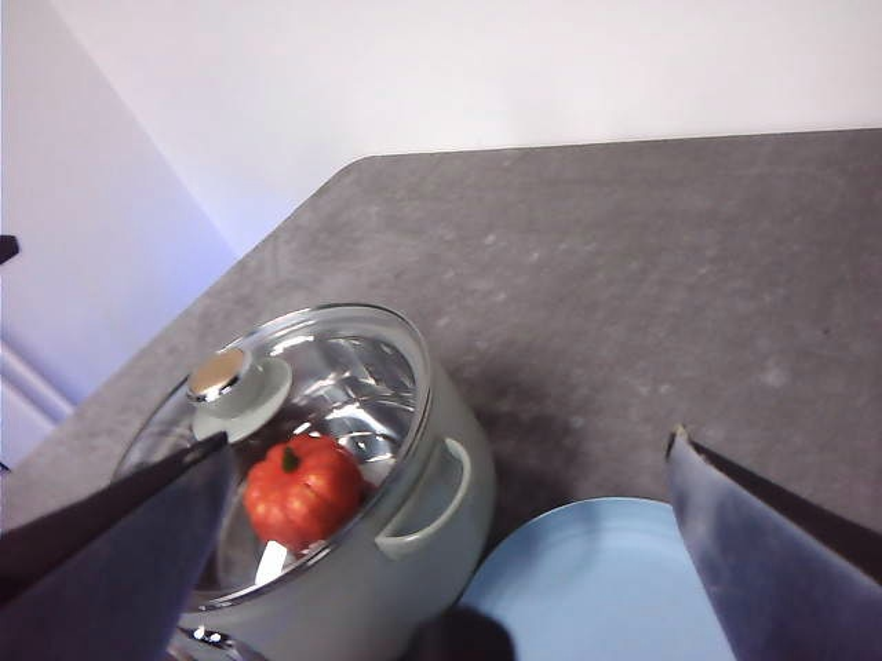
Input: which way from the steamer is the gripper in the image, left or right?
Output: right
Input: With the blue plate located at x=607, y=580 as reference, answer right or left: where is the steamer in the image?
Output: left
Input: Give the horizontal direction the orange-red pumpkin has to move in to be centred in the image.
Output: right
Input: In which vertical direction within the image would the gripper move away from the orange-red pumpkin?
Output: up
